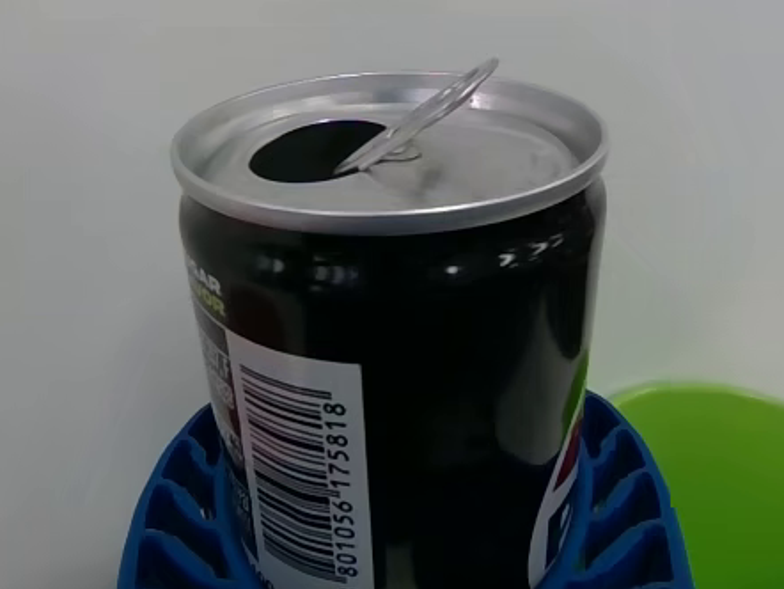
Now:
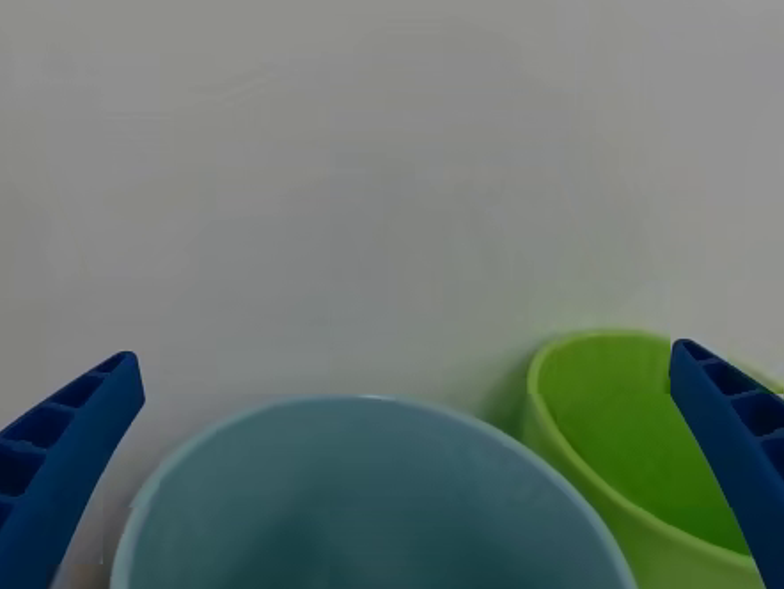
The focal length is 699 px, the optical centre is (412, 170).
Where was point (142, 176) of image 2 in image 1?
[15, 311]
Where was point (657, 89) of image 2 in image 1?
[716, 101]
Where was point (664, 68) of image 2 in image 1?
[724, 73]
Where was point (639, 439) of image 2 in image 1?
[718, 515]
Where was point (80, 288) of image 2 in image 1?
out of view
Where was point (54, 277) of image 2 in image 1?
out of view
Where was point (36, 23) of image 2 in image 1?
out of view
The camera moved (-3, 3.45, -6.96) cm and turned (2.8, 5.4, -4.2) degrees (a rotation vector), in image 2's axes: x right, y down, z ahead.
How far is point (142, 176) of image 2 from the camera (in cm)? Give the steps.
Same point in image 1: (15, 311)
Lens distortion: small
With the camera's turn undone = (15, 311) rotated by (-2.8, -5.4, 4.2) degrees = (-94, 323)
Shift in x = -94 − 142 = -236 px
Pixels from centre = -94 − 412 = -506 px
Depth = (focal length × move right − pixels from centre × move ahead) / shift = (699 × (-3) − (-506) × (-6.96)) / (-236) = (-2097 − 3521.76) / (-236) = -5618.76 / (-236) = 23.8 cm
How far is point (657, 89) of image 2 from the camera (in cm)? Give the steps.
Same point in image 1: (716, 101)
Lens distortion: small
With the camera's turn undone = (716, 101) rotated by (-2.8, -5.4, 4.2) degrees = (643, 156)
Shift in y = 156 − 89 = 67 px
Pixels from centre = 156 − 170 = -14 px
Depth = (focal length × move down − pixels from centre × move ahead) / shift = (699 × 3.45 − (-14) × (-6.96)) / 67 = (2411.55 − 97.44) / 67 = 2314.11 / 67 = 34.5 cm
